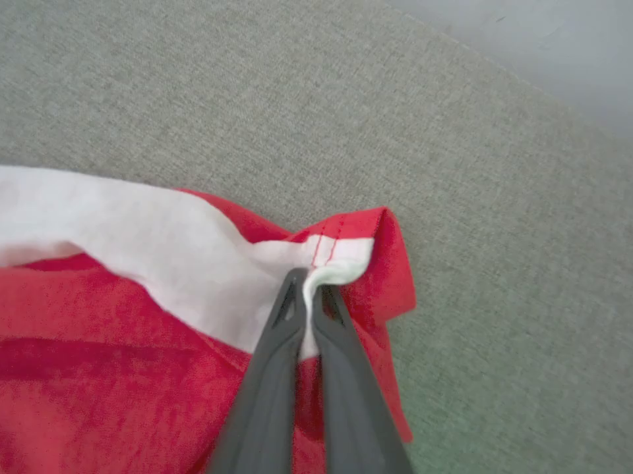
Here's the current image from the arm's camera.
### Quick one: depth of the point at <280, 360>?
0.069 metres

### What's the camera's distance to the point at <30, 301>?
0.092 metres

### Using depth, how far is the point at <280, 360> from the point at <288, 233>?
0.052 metres

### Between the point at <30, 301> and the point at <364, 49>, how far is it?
0.152 metres

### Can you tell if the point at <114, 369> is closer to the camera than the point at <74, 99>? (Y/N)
Y

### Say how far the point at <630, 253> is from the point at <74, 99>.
0.226 metres

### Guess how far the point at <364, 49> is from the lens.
0.138 metres

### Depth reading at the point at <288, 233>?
0.113 metres

